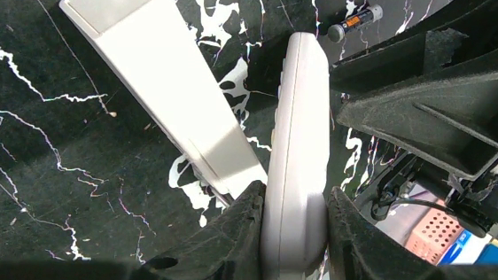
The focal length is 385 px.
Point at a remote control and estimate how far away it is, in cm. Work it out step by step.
Pixel: (300, 104)
Endpoints: (268, 174), (326, 175)
Size in the image = √((326 - 268)² + (175 - 174)²) = 58 px
Real size ≈ 2.1 cm
Depth = focal length × real size / size in the image = 385 × 2.1 / 58 = 13.9 cm
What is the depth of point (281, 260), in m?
0.110
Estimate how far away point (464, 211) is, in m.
0.485
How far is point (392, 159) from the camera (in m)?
0.462
